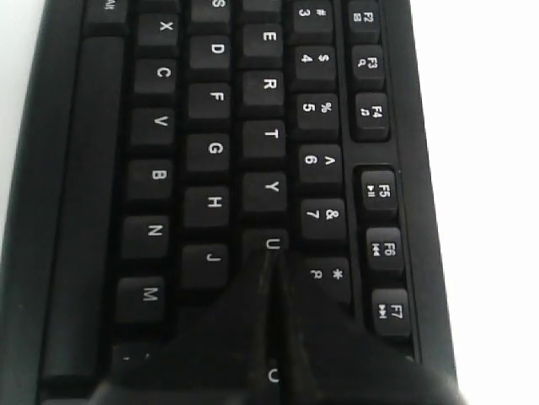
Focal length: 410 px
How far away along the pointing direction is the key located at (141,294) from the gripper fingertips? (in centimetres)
Around 0.6 cm to go.
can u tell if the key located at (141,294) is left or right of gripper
Left for the key located at (141,294).
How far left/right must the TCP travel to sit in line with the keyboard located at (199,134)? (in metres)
About 0.025 m to the left, I think.
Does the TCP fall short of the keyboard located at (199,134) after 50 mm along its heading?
No.
